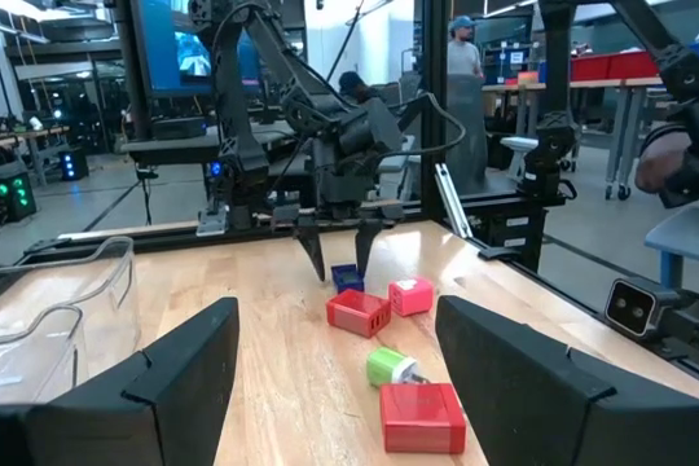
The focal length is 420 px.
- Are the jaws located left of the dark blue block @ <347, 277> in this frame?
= Yes
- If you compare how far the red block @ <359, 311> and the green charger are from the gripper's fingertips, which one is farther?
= red block
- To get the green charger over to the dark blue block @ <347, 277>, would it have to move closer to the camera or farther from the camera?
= farther
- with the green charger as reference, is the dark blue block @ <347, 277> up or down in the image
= up
